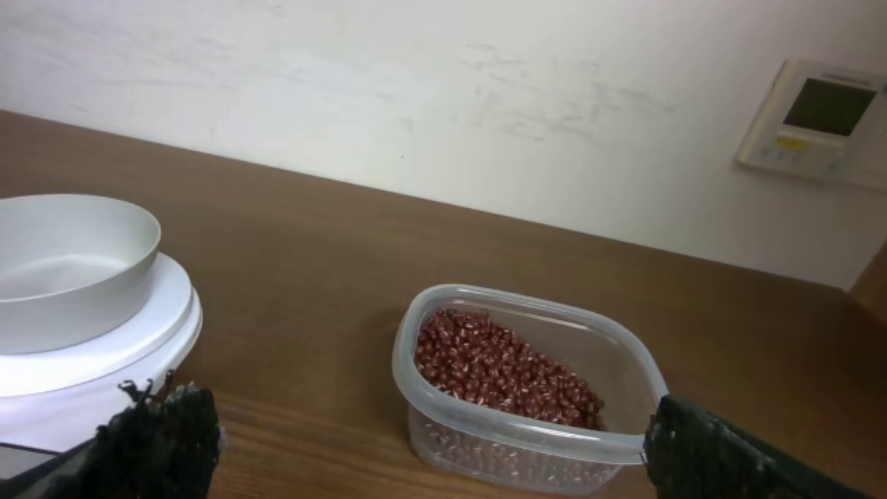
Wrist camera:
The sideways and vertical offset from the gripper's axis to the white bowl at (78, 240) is 25.4 centimeters left and 5.3 centimeters down.
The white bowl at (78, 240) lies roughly 33.5 centimeters from the fingertips.
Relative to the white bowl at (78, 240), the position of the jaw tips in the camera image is lower.
